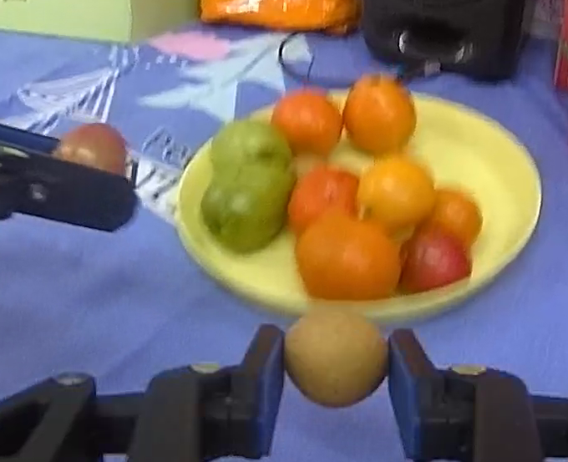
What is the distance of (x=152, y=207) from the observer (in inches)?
13.03

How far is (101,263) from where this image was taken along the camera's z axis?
11.62 inches

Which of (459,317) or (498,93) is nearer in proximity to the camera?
(459,317)

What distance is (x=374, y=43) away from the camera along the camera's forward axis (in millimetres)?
457

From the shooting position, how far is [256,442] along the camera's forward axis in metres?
0.10

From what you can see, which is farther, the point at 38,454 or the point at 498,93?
the point at 498,93

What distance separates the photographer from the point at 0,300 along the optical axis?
27.5 cm

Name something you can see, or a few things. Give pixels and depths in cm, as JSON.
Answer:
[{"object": "red apple", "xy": [435, 261], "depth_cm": 24.8}, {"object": "small tan fruit", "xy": [335, 355], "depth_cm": 12.8}, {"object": "plate", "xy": [485, 157], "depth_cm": 33.4}]

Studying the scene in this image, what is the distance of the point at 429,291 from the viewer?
0.815ft

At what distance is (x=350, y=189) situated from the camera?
27.6 cm

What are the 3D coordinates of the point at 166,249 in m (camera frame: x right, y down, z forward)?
(-0.058, 0.009, 0.304)

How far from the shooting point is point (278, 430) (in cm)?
21.6

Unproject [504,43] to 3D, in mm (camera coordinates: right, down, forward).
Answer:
(154, -131, 404)

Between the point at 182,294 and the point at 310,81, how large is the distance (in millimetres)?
220

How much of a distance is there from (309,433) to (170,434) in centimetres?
14.6

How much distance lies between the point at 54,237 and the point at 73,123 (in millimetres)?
137

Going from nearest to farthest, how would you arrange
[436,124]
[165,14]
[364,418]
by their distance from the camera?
[364,418]
[436,124]
[165,14]

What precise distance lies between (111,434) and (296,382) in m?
0.05
